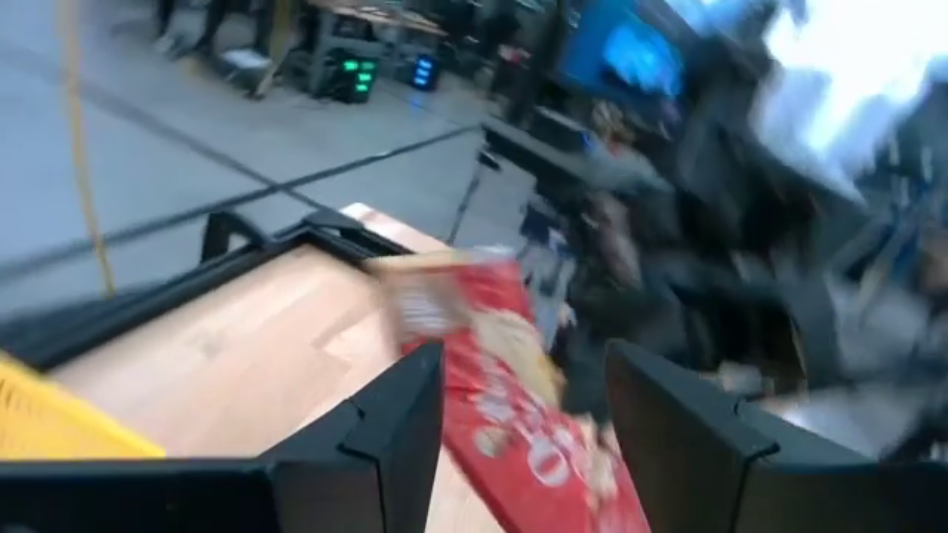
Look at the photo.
does the tool need to go right to center on the yellow basket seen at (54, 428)
(Y/N) -> N.
vertical offset, wrist-cam image, gripper line to the yellow basket -> Down: 4.5 inches.
fingertips to the yellow basket, forward component along the tool axis only? -> ~4.7 inches.
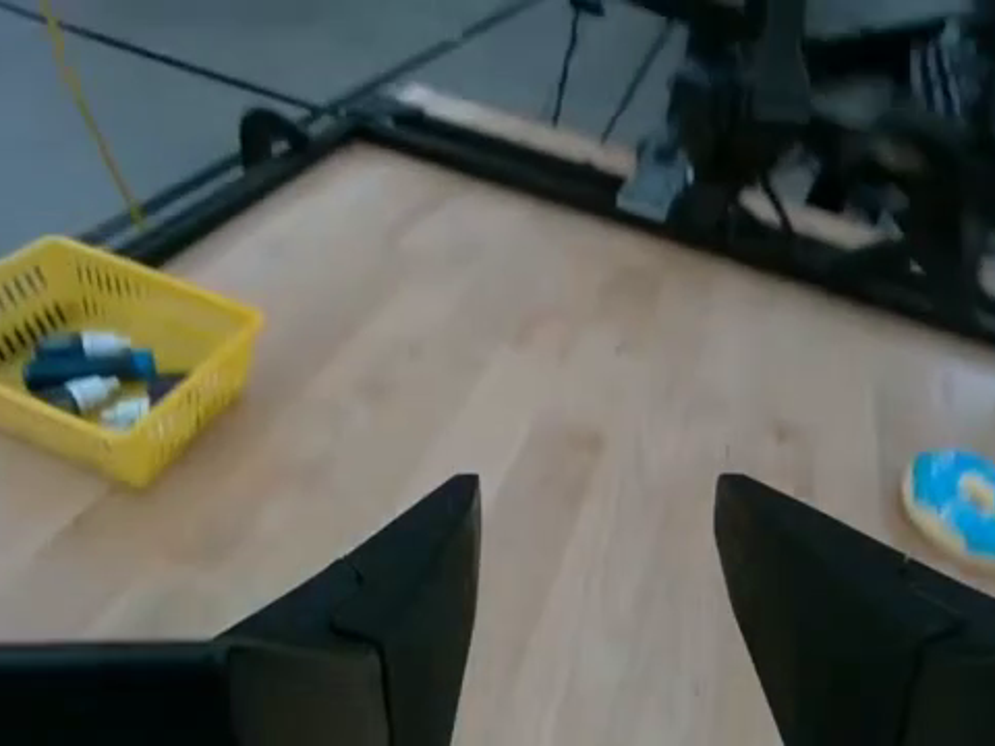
does the tool need to go right to center on the donut seen at (973, 506)
(Y/N) -> Y.
vertical offset, wrist-cam image, gripper line to the donut seen at (973, 506) -> Down: 6.2 inches.
fingertips to the basket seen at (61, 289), forward component along the tool axis only? -> ~12.1 inches.
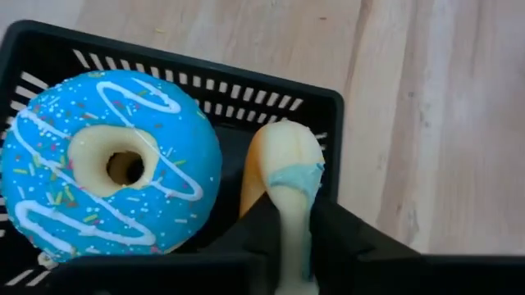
does the tool need to go right to center on the donut seen at (111, 158)
(Y/N) -> N.
vertical offset, wrist-cam image, gripper line to the basket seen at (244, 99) -> Up: 1.2 inches.
fingertips to the donut seen at (111, 158), forward component along the tool axis only? -> ~0.4 inches.
